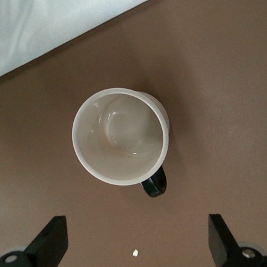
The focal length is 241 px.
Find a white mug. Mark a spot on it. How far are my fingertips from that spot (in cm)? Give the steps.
Where the fingertips would meet: at (138, 218), depth ≈ 16.4 cm
White mug: at (121, 136), depth ≈ 32.2 cm
Ahead = object depth - fingertip depth = 32.2 - 16.4 = 15.8 cm
Right of the fingertips ≈ -3.3 cm
Down from the fingertips ≈ -5.2 cm
Distance = sqrt(ahead^2 + right^2 + down^2) = sqrt(15.8^2 + (-3.3)^2 + (-5.2)^2) = 17.0 cm
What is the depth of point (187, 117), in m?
0.310
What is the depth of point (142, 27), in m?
0.298
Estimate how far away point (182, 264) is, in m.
0.343
